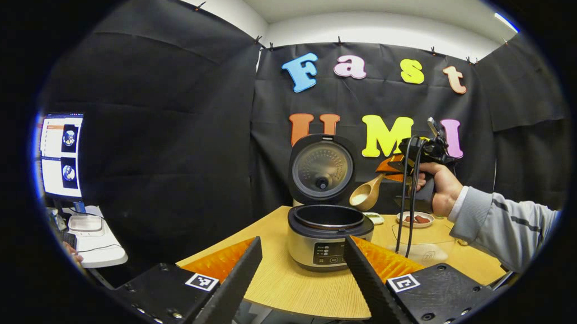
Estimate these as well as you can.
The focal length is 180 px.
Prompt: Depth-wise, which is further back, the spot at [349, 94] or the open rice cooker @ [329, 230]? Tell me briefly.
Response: The spot at [349, 94] is further away.

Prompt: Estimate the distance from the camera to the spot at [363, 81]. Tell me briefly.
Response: It's roughly 976 mm from the lens.

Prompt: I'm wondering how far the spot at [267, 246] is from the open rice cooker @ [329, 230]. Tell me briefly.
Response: roughly 253 mm

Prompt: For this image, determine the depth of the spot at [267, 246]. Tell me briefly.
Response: 513 mm, roughly.

